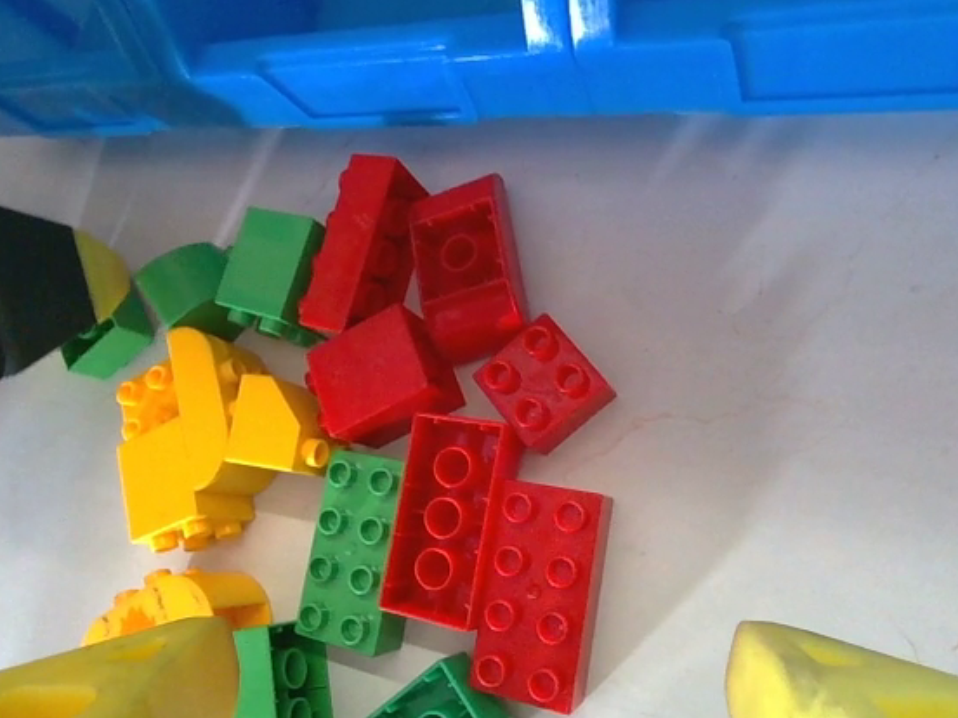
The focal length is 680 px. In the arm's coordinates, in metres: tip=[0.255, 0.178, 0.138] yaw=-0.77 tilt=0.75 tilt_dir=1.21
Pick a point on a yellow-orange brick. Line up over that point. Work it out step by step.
Yellow-orange brick: pixel (183, 600)
Going straight down, the gripper lands at: (625, 599)
Error right in the picture ≈ -0.144 m
Error up in the picture ≈ -0.003 m
Picture right, in the arm's axes = (cos(yaw), sin(yaw)) = (cos(-0.77), sin(-0.77)) = (0.718, -0.696)
Picture up, in the arm's axes = (-sin(yaw), cos(yaw)) = (0.696, 0.718)
Move = error right × picture right + error up × picture up = -0.144 × (0.718, -0.696) + (-0.003) × (0.696, 0.718) = (-0.105, 0.098) m
Target = tip + move = (0.255, 0.178) + (-0.105, 0.098) = (0.150, 0.276) m
Length of the move = √((-0.105)² + 0.098²) = 0.144 m
Lined up before the move (within 0.02 m)? 0.144 ≥ 0.02, so no
